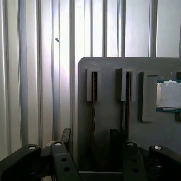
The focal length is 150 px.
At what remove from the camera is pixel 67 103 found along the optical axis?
0.601 feet

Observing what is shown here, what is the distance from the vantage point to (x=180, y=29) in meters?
0.190

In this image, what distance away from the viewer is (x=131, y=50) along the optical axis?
0.609 ft

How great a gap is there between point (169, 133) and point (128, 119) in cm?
6.6

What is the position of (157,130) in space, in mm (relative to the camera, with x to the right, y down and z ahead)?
(82, 49, 187)

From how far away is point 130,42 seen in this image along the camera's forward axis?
0.185 meters

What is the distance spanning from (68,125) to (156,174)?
11.1cm

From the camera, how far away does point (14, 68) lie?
0.175 m

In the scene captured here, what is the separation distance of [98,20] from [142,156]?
6.02 inches

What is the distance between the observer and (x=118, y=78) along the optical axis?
172 millimetres

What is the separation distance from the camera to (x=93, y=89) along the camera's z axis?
157 mm

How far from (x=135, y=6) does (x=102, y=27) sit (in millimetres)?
47

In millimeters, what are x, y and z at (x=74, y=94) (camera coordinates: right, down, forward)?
(-20, 5, 183)

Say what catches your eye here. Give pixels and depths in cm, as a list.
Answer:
- ram [94, 109]: 16.9 cm
- ribbed metal table [4, 75]: 17.4 cm
- processor chip [171, 94]: 17.7 cm
- grey holder [110, 75]: 17.6 cm

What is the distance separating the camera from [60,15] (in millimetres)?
176
